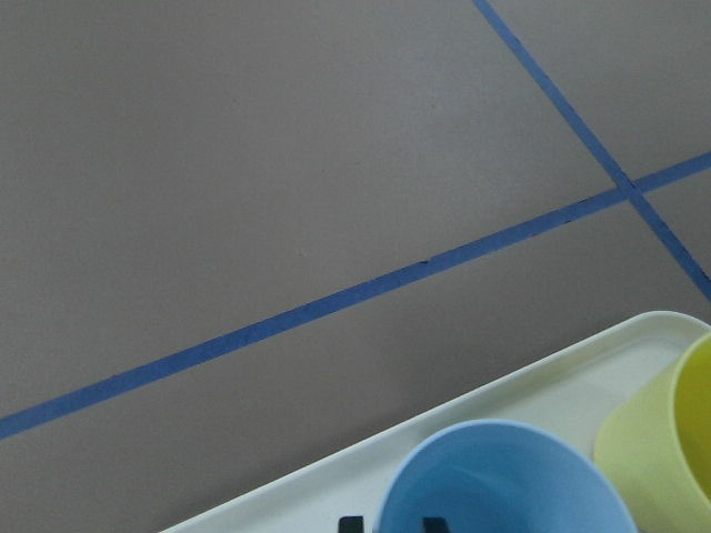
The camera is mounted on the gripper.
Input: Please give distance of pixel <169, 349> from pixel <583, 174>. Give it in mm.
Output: Approximately 255 mm.
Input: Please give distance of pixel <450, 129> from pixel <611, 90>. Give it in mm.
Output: Approximately 116 mm.
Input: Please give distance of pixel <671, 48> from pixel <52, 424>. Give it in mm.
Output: Approximately 446 mm.
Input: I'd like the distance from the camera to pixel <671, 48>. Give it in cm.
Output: Approximately 36.1 cm.
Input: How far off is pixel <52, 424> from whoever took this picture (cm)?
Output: Approximately 23.9 cm.
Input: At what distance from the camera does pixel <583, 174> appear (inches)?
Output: Approximately 12.2 in.
